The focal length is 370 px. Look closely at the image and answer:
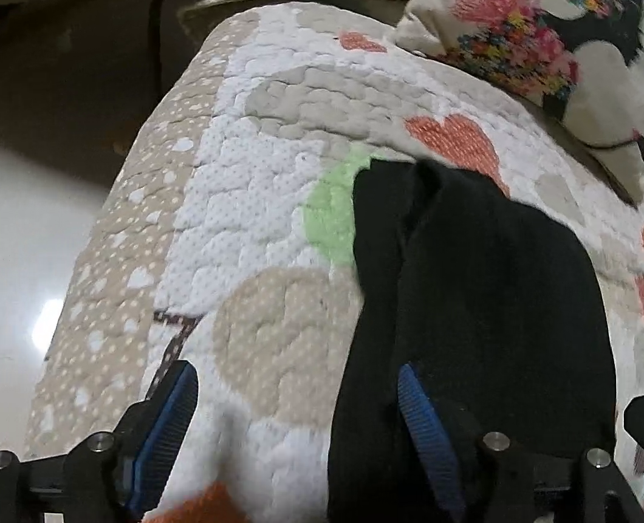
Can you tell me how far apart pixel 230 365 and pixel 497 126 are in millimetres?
308

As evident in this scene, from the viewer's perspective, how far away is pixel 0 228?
1.457 ft

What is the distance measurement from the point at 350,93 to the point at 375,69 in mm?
45

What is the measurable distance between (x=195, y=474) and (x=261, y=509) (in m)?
0.034

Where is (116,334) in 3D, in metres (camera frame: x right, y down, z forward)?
(-0.103, 0.037, 0.166)

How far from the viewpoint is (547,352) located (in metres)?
0.158

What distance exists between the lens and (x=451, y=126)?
0.926 ft

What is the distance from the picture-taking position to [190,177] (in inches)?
8.09

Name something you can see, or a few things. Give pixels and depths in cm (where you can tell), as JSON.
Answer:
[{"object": "black pants", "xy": [470, 320]}, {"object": "quilted bedspread", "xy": [251, 198], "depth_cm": 20.2}]

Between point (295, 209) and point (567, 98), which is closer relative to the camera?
point (295, 209)

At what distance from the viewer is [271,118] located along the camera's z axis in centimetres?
23.2

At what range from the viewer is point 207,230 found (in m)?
0.190

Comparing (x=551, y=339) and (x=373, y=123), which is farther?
(x=373, y=123)

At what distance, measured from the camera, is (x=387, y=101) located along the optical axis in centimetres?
26.7

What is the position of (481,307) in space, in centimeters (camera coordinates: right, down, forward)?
(6.9, 2.0, 15.1)

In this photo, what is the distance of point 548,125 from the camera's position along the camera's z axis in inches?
13.44

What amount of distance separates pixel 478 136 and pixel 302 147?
166mm
